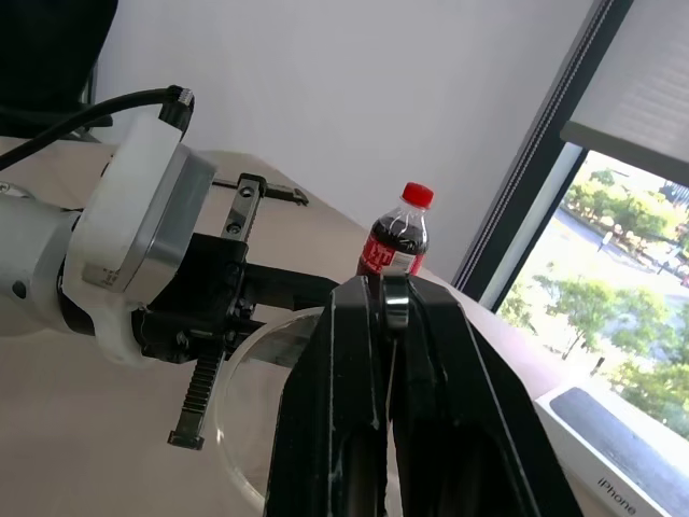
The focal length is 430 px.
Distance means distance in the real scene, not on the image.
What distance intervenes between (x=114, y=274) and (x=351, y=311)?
0.082 meters

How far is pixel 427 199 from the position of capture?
0.392 metres

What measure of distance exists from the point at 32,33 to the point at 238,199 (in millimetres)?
929

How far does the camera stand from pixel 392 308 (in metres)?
0.073

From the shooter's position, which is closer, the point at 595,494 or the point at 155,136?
the point at 155,136

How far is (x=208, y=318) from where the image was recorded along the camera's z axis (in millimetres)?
164

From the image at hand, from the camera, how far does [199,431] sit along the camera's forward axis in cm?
16.2

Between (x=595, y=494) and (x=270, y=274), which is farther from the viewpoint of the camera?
(x=595, y=494)

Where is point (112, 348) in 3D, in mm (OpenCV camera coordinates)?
(-87, 34, 161)

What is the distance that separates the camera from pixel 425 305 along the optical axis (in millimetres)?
75

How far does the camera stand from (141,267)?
0.121m

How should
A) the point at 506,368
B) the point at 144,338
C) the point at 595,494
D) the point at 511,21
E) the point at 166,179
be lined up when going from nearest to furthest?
1. the point at 506,368
2. the point at 166,179
3. the point at 144,338
4. the point at 595,494
5. the point at 511,21

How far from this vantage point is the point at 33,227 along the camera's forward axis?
150mm

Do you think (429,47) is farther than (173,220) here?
Yes

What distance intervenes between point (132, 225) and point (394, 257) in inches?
11.56

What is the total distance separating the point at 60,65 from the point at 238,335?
943mm

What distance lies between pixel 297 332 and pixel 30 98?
3.169 feet

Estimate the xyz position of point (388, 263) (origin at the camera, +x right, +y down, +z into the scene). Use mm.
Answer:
(45, 4, 390)

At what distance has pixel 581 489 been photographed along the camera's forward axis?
1.069 feet

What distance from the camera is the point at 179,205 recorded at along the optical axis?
4.85 inches

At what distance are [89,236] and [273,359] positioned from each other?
3.30 inches

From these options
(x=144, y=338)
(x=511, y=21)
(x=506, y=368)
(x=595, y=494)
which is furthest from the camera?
(x=511, y=21)

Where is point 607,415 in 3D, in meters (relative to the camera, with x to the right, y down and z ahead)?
(0.245, 0.143, 0.382)
